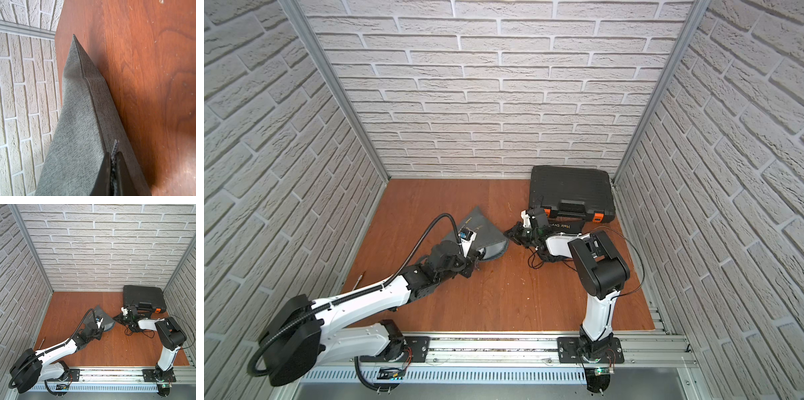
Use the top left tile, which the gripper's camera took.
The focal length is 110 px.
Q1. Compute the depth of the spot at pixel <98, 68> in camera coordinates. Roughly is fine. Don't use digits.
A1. two hundred eight millimetres

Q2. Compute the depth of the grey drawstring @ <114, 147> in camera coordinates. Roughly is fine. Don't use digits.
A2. eighty-seven millimetres

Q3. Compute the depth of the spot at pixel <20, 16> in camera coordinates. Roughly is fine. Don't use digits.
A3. five hundred forty-eight millimetres

